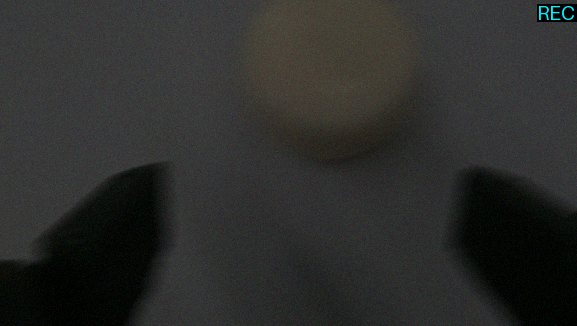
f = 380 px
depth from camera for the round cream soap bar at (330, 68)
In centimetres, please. about 13.0 cm
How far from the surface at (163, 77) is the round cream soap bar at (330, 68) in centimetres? about 8.1 cm
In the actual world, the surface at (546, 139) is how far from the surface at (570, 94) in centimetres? about 2.3 cm
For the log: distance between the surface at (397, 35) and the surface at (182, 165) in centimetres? about 9.9 cm
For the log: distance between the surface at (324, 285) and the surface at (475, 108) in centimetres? about 9.7 cm
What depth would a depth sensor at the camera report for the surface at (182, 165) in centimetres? about 15.8 cm
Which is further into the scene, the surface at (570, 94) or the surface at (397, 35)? the surface at (570, 94)
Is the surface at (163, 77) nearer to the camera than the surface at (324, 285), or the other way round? the surface at (324, 285)
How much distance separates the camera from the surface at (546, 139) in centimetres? about 15.7 cm
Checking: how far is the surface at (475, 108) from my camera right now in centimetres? about 16.1 cm
